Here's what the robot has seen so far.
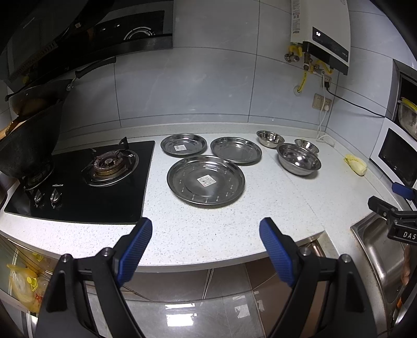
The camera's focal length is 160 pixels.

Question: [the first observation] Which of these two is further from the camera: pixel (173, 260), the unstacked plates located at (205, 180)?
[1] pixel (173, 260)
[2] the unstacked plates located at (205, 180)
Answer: 2

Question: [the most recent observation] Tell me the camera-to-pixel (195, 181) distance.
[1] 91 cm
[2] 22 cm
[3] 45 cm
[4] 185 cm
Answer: 3

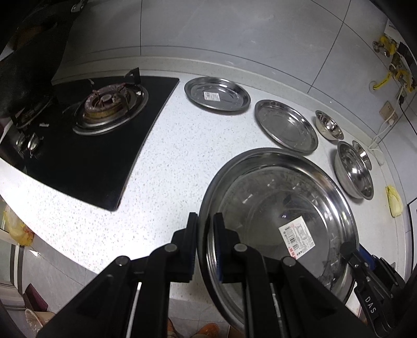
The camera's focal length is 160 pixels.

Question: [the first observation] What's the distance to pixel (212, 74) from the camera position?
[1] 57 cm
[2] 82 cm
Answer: 1

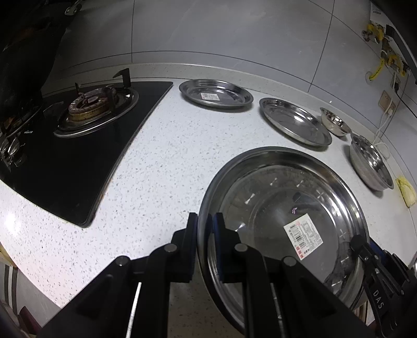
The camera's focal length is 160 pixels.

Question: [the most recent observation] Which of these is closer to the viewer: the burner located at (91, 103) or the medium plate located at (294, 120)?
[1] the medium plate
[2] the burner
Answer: 2

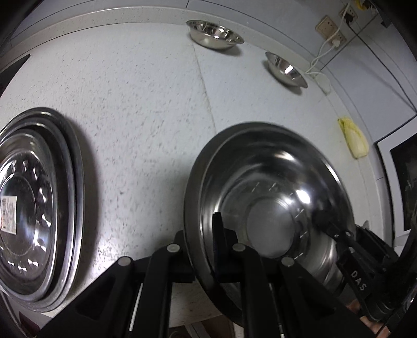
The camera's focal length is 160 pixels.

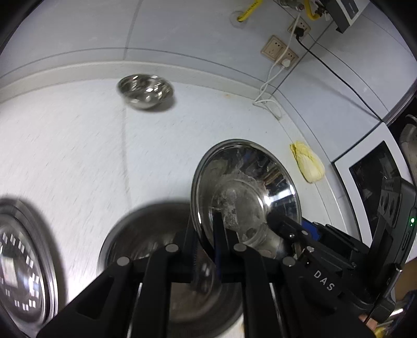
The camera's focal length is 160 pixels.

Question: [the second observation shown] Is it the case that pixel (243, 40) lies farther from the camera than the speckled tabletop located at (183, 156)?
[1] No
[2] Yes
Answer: 2

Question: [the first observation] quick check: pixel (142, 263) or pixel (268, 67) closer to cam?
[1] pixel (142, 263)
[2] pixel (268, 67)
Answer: 1

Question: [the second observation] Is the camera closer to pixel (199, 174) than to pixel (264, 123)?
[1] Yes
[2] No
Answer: 1

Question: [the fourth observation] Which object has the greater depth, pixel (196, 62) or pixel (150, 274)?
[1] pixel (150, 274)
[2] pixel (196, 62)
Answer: 2

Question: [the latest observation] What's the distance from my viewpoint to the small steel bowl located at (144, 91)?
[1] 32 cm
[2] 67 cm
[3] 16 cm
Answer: 1

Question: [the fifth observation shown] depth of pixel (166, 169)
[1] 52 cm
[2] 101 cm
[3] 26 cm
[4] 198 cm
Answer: 3

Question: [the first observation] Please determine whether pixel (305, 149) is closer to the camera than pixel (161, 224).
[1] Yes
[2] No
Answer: 2

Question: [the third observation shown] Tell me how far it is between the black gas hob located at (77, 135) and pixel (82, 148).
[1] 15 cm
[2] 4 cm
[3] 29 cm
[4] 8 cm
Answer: 2

